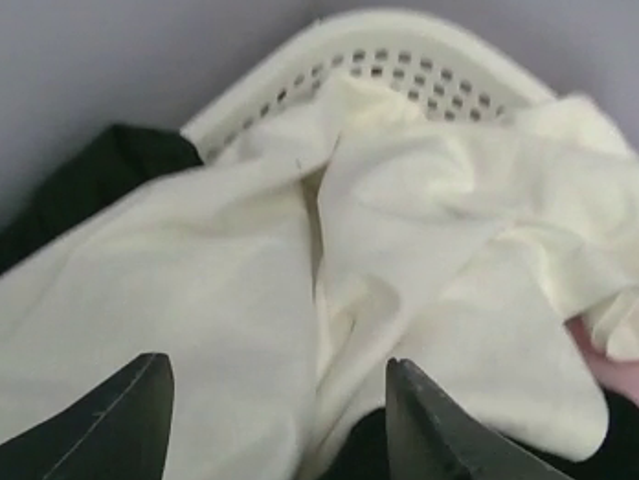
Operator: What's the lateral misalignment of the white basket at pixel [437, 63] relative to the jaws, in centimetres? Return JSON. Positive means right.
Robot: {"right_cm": 7.0}
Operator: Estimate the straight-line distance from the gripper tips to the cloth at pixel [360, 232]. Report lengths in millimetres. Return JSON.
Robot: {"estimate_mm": 163}
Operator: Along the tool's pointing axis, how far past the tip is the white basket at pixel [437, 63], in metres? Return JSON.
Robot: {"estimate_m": 0.224}
